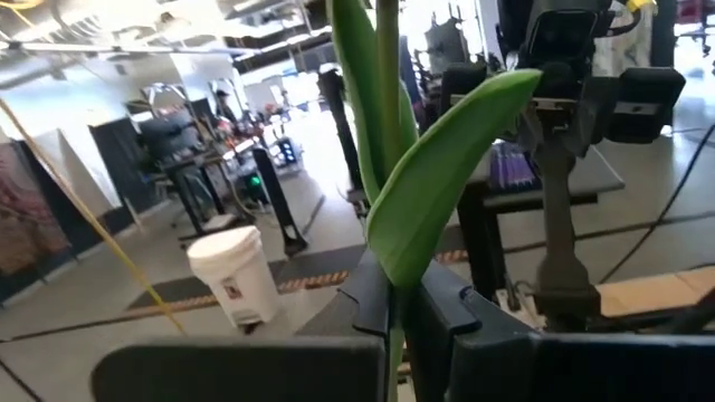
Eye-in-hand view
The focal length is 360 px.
Measured across, the white bucket comes to 0.40 meters.
The picture puts the white bucket at a depth of 2.23 meters.
The maximum extent of the white bucket is roughly 0.65 meters.
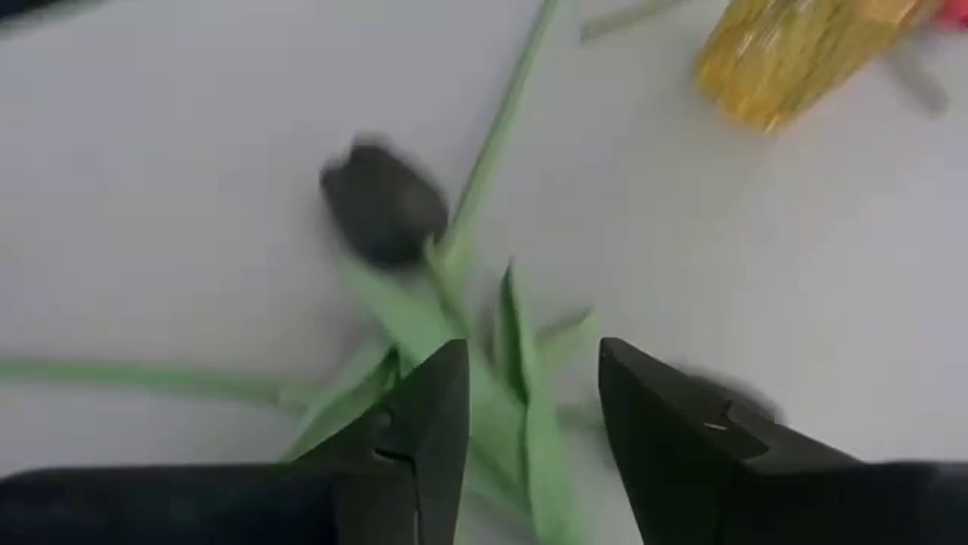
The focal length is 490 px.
Measured across, the black bloom comes to 0.04 meters.
The picture puts the black bloom at a depth of 0.16 meters.
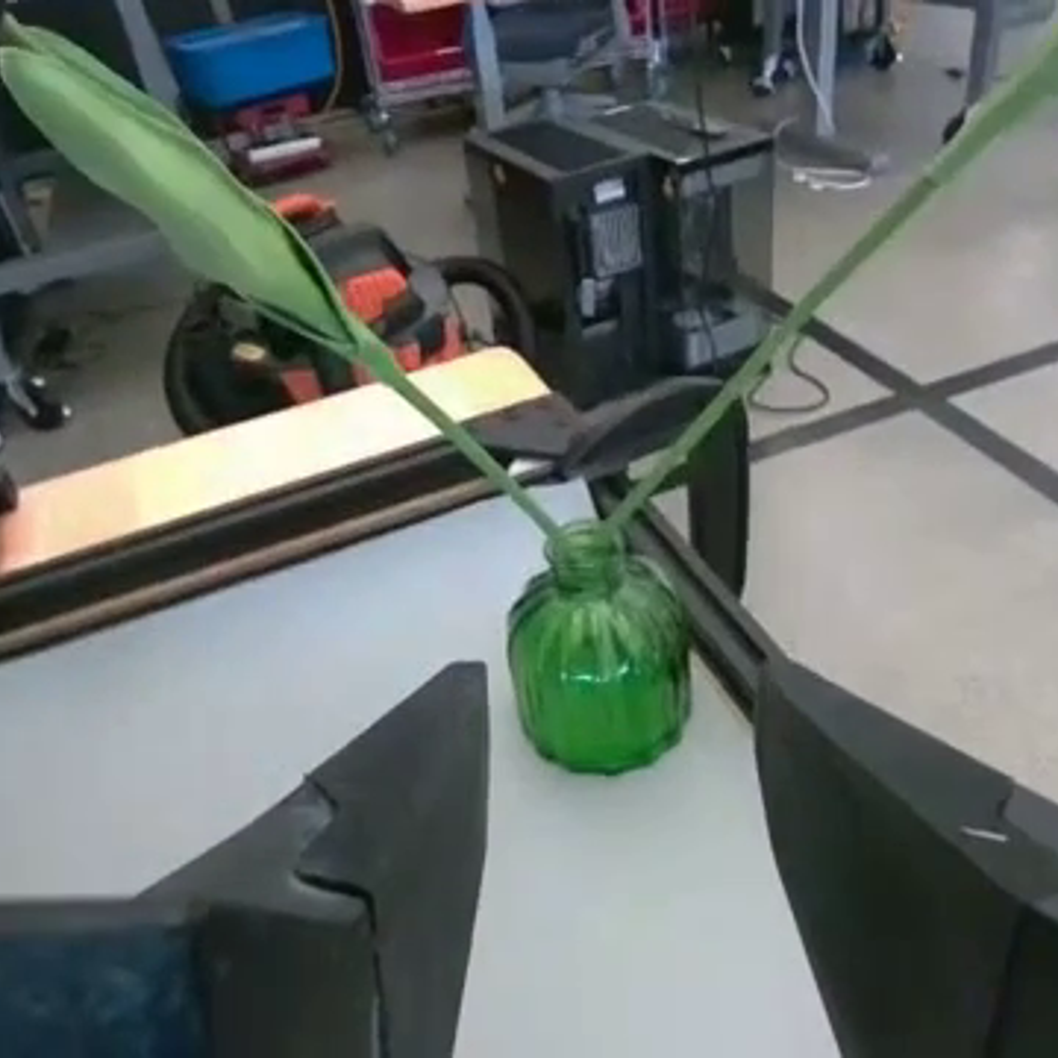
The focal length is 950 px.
Measured across, the green vase comes to 0.06 meters.
The picture puts the green vase at a depth of 0.32 meters.
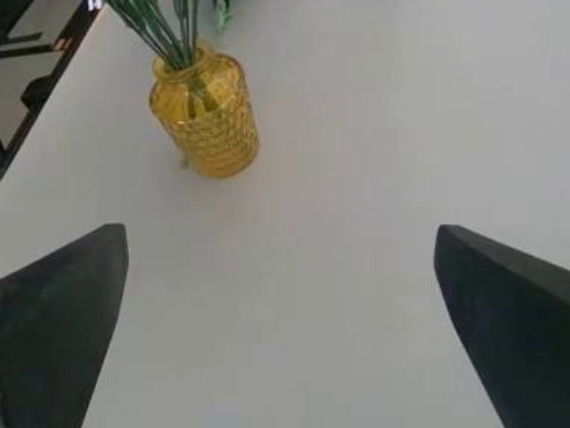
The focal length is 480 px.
Measured across, the yellow vase comes to 0.07 meters.
The picture puts the yellow vase at a depth of 0.34 meters.
